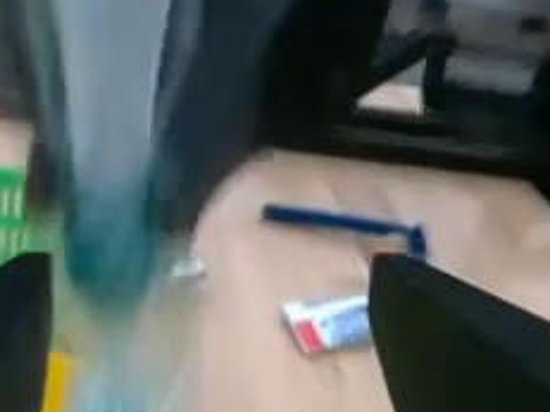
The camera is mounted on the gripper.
Of the two, pixel 229,25 and pixel 60,172, the one nearest the camera is pixel 60,172.
Taking depth into account, the toothbrush at 96,36 and pixel 132,320 are 4 cm apart.
The range from the camera to the toothbrush at 96,36 is 8 cm.
From where the picture was taken, pixel 82,298 is about 9 cm away.
Pixel 29,286 sits 9 cm from the camera.
The actual distance between pixel 167,248 and pixel 229,25 is close to 3 cm.
